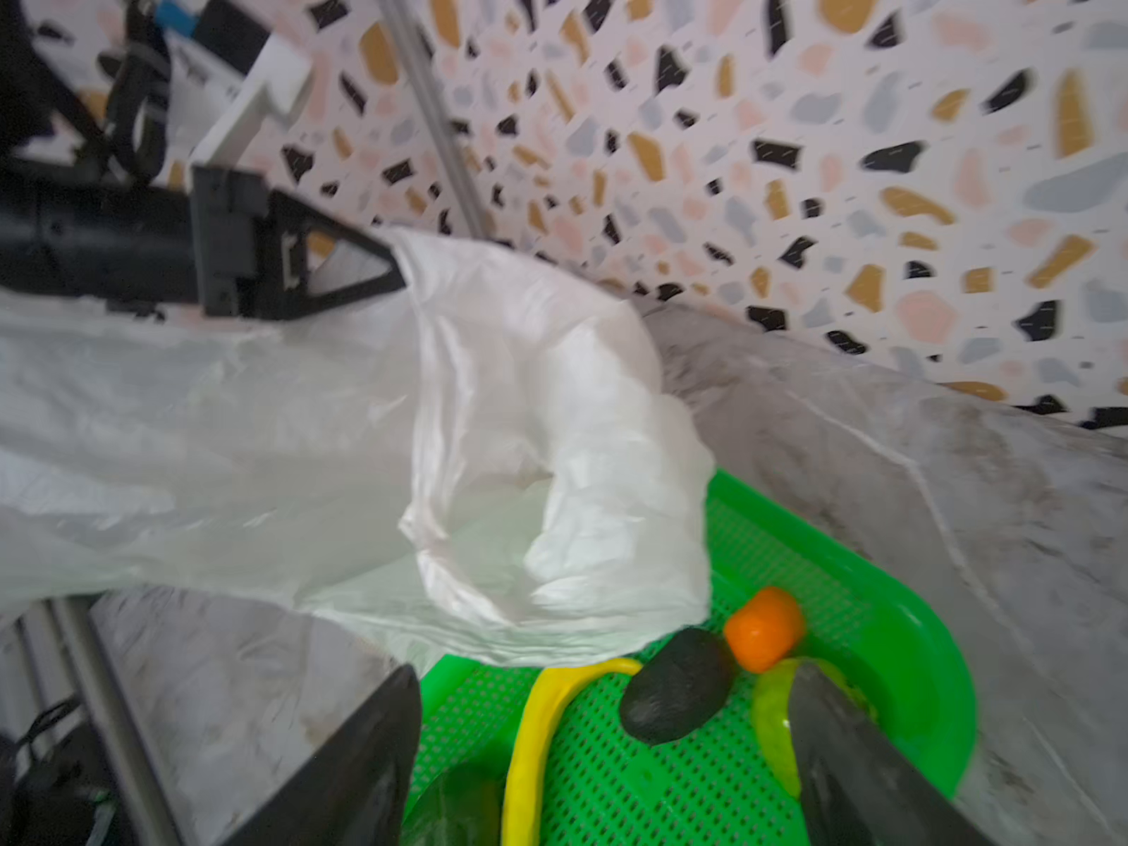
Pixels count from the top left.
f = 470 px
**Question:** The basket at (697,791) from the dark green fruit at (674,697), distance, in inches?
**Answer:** The basket at (697,791) and the dark green fruit at (674,697) are 2.7 in apart.

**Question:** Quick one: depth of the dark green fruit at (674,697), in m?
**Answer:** The dark green fruit at (674,697) has a depth from the camera of 0.330 m.

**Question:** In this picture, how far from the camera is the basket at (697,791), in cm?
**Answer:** Seen from the camera, the basket at (697,791) lies at a depth of 33.7 cm.

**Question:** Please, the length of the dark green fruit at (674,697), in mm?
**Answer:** A ruler laid along the dark green fruit at (674,697) would read about 89 mm.

